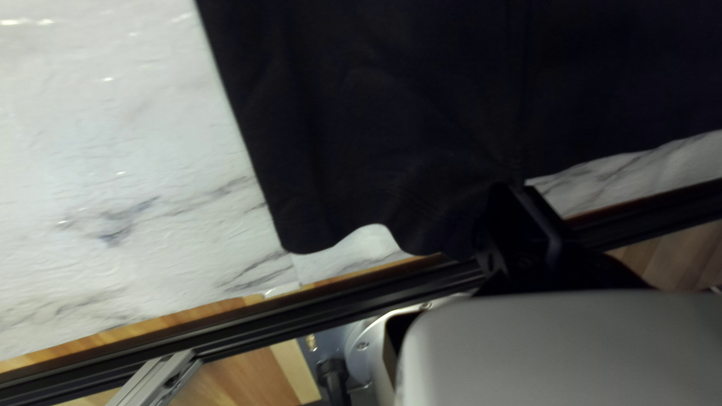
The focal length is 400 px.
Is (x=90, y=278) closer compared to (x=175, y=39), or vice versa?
(x=175, y=39)

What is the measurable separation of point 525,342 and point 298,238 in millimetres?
152

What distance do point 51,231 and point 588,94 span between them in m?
0.264

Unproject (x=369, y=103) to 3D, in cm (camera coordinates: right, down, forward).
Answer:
(0.9, -4.5, 17.5)

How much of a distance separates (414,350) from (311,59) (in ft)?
0.408

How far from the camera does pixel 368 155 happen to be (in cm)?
19.0

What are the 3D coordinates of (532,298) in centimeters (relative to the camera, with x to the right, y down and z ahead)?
(3.7, 1.9, 8.0)

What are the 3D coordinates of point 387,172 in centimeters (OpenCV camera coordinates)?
(1.9, -1.6, 19.7)

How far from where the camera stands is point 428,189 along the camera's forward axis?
20.5cm

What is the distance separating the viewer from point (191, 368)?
24.6cm

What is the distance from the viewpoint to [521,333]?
0.236ft

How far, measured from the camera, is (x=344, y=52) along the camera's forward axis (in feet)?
0.525

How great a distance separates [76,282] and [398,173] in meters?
0.175

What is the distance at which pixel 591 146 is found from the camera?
216 mm

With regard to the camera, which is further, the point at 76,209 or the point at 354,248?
the point at 354,248

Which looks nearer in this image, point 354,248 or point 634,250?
point 354,248

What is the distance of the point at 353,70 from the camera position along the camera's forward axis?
0.165 metres

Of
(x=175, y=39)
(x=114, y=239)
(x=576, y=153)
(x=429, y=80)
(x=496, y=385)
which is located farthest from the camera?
(x=576, y=153)

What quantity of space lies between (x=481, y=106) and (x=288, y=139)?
91 mm

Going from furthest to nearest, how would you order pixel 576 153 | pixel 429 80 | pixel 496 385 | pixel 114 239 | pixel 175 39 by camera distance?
pixel 576 153 → pixel 114 239 → pixel 429 80 → pixel 175 39 → pixel 496 385

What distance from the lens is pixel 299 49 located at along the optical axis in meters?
0.155

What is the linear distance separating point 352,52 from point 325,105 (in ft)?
0.081

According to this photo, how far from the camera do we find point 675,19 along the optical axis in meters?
0.181
